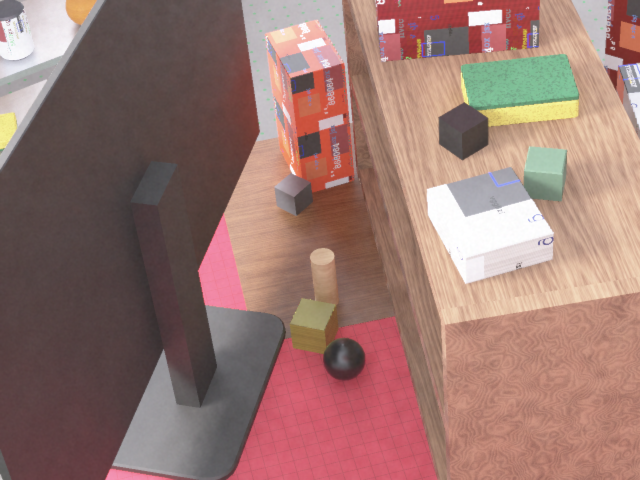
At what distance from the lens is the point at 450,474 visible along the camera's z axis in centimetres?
126.8

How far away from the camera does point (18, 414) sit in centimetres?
111.2

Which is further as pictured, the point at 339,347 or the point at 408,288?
the point at 339,347

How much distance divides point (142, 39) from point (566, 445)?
50.1 cm

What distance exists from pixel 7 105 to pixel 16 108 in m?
0.027

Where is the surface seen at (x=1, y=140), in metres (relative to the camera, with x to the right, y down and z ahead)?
(-0.700, -0.219, 3.257)

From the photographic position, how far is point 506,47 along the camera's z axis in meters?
1.381

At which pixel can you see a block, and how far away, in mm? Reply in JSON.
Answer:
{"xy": [314, 325], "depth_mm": 1488}

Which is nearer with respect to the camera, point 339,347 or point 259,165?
point 339,347

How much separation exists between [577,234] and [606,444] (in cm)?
19.8

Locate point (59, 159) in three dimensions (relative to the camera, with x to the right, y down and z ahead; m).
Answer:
(-0.199, -0.061, 1.130)

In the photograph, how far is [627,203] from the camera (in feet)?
4.004

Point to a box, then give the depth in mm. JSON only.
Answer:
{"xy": [490, 225], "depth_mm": 1171}

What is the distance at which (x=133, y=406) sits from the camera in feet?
4.431

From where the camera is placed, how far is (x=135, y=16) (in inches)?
48.99

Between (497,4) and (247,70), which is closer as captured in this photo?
(497,4)

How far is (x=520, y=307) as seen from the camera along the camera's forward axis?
45.09 inches

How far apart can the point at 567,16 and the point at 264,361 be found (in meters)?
0.452

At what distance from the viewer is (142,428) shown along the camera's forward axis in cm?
144.5
